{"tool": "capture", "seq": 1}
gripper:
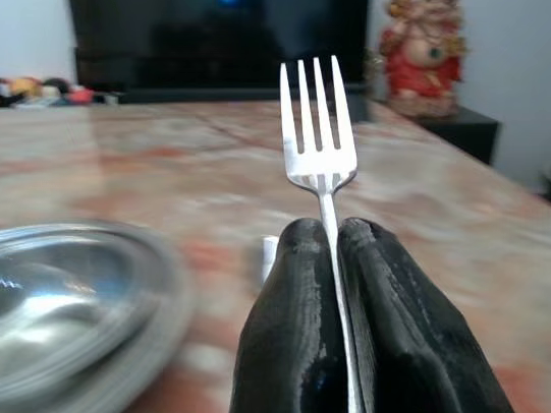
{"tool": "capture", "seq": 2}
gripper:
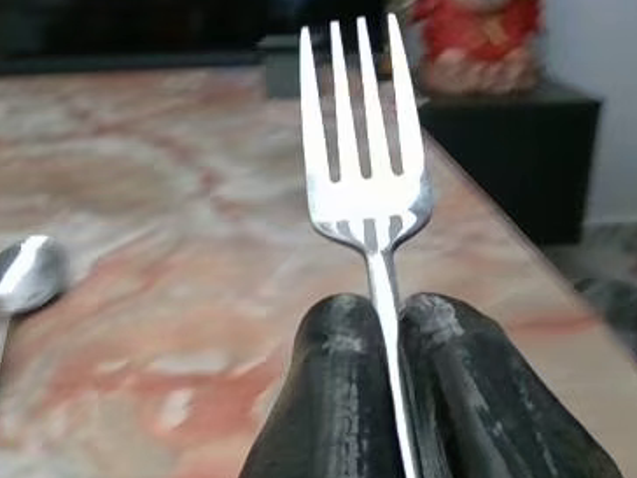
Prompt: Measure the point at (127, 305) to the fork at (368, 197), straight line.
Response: 25.7 centimeters

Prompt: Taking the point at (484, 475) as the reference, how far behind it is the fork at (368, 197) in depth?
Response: 6.7 centimeters

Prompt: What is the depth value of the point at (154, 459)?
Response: 25.4 centimeters

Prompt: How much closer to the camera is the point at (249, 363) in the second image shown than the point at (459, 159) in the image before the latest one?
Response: 23.3 centimeters

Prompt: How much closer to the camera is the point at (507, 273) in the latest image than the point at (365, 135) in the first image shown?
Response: 25.7 centimeters

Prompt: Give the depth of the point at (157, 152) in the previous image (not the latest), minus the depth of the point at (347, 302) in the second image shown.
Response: 47.9 centimeters

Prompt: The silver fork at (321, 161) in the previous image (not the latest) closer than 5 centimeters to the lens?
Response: Nope

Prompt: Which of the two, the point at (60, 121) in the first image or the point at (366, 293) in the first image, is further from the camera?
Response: The point at (60, 121) in the first image

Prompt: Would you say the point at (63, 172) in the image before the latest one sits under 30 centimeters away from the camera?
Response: Nope

